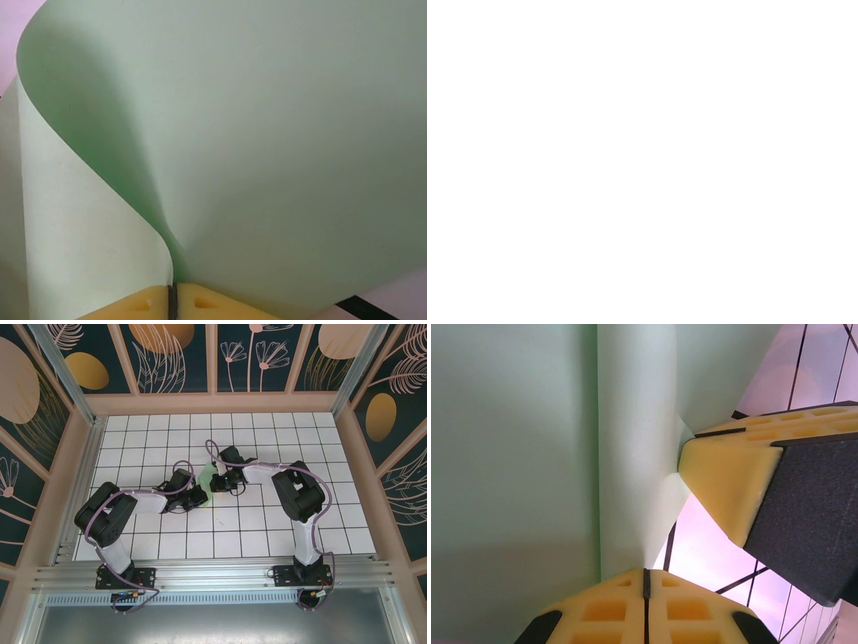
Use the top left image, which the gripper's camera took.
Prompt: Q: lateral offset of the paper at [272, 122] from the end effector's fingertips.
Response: Right 20 millimetres

